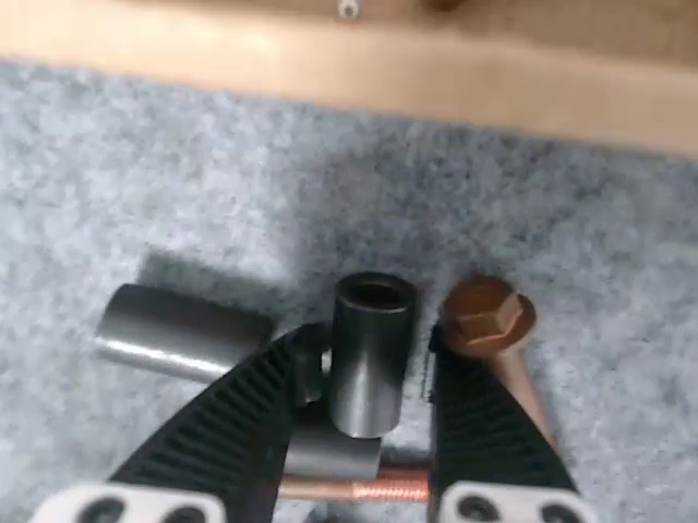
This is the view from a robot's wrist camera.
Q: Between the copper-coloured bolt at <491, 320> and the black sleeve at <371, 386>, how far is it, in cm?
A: approx. 2.9cm
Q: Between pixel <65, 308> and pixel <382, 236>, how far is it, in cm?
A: approx. 8.0cm
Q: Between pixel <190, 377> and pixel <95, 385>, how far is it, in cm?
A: approx. 3.6cm
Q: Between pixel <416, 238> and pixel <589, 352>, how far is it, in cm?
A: approx. 5.4cm
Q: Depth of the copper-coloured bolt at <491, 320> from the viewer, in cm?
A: approx. 10.3cm
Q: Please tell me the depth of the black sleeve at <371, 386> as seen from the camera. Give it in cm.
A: approx. 10.8cm
